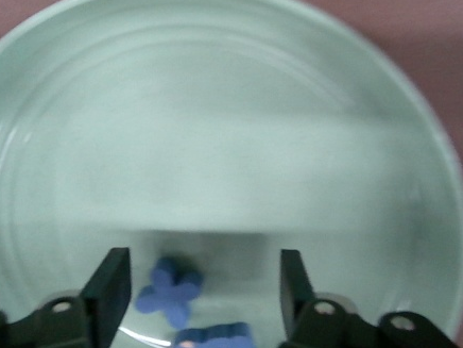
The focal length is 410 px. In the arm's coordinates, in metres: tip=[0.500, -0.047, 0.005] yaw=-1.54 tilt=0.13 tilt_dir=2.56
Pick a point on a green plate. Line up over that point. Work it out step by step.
Green plate: pixel (203, 120)
Where the gripper would land: (207, 270)
Offset right in the image: about 0.001 m
Offset up in the image: about 0.065 m
Image right, in the arm's axes = (cos(yaw), sin(yaw)) = (cos(-1.54), sin(-1.54)) = (0.031, -1.000)
Image up, in the arm's axes = (-sin(yaw), cos(yaw)) = (1.000, 0.031)
Move = offset right * image right + offset up * image up = 0.001 * (0.031, -1.000) + 0.065 * (1.000, 0.031) = (0.065, 0.001) m
Goal = tip + move = (0.500, -0.047) + (0.065, 0.001) = (0.565, -0.046) m
Length of the move = sqrt(0.065^2 + 0.001^2) = 0.065 m
Lined up already (within 0.02 m)? 0.065 >= 0.02, so no
